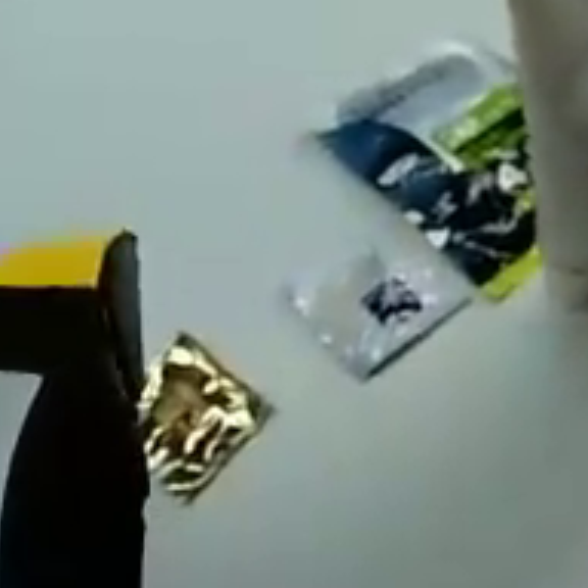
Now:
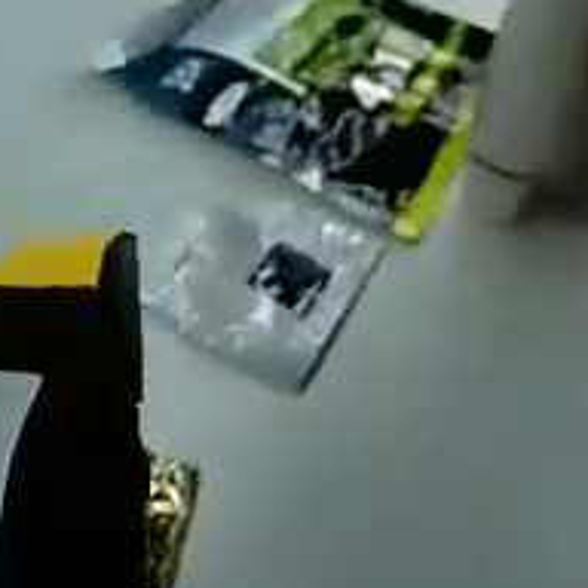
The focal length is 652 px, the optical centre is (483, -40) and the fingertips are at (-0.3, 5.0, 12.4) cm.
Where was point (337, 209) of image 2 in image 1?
[451, 263]
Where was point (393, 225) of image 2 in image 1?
[484, 284]
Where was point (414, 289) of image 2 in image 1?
[481, 333]
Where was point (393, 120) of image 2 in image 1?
[522, 202]
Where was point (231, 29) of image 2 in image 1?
[422, 110]
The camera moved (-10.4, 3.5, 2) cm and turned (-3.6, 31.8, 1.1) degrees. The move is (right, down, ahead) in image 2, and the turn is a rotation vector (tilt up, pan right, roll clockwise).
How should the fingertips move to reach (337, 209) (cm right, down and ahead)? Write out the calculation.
Same point in image 1: (451, 263)
Lens distortion: large, but it has little effect on this depth
Corrected for the turn = (451, 263) rotated by (3.6, -31.8, -1.1) degrees = (48, 274)
Parallax in x = 48 − 337 = -289 px
Pixels from centre = 48 − 483 = -435 px
Depth = (focal length × move right − pixels from centre × move ahead) ÷ parallax = (652 × (-10.4) − (-435) × 2) ÷ (-289) = (-6780.8 − (-870)) ÷ (-289) = -5910.8 ÷ (-289) = 20.5 cm
Right of the camera ≈ -4.9 cm
Down from the camera ≈ 8.4 cm
From the fingertips = (right, down, depth) − fingertips = (-4.9, 8.4, 20.5) − (-0.3, 5.0, 12.4) = (-4.6, 3.4, 8.1) cm
Is that point where the fingertips would close? no
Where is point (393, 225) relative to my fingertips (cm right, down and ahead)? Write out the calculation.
Same point in image 1: (484, 284)
Lens distortion: large, but it has little effect on this depth
Corrected for the turn = (484, 284) rotated by (3.6, -31.8, -1.1) degrees = (94, 287)
Parallax in x = 94 − 393 = -299 px
Pixels from centre = 94 − 483 = -389 px
Depth = (focal length × move right − pixels from centre × move ahead) ÷ parallax = (652 × (-10.4) − (-389) × 2) ÷ (-299) = (-6780.8 − (-778)) ÷ (-299) = -6002.8 ÷ (-299) = 20.1 cm
Right of the camera ≈ -3.0 cm
Down from the camera ≈ 8.7 cm
From the fingertips = (right, down, depth) − fingertips = (-3.0, 8.7, 20.1) − (-0.3, 5.0, 12.4) = (-2.7, 3.7, 7.7) cm
Is that point where the fingertips would close? no
